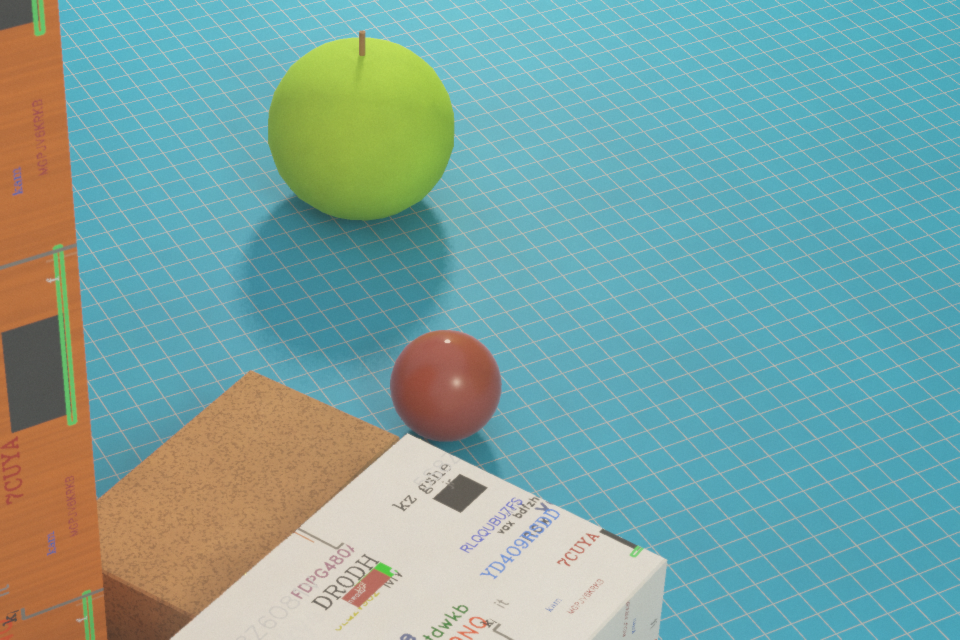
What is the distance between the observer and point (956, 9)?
1.128 m

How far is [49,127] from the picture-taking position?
1.994 ft

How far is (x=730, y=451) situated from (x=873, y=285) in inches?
4.81

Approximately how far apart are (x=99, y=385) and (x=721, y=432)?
0.747 ft

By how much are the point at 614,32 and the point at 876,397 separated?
27.2cm

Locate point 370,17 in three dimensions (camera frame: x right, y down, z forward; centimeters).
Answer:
(-5.0, -13.8, 110.2)

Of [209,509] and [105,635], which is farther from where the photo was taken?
[209,509]

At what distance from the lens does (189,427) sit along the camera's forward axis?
81.5cm

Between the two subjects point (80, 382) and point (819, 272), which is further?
point (819, 272)

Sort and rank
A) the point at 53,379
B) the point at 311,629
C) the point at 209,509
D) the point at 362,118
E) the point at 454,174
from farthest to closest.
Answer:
the point at 454,174 > the point at 362,118 > the point at 209,509 > the point at 311,629 > the point at 53,379

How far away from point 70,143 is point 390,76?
15.7cm

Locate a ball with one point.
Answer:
[445, 385]

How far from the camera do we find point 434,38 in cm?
108.9

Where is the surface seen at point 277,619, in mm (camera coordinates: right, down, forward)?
(-59, 88, 707)

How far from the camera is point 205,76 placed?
1.056 meters

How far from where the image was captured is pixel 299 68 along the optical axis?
3.107 feet

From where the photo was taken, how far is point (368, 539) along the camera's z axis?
73.6cm

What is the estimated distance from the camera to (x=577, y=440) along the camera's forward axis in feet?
2.854
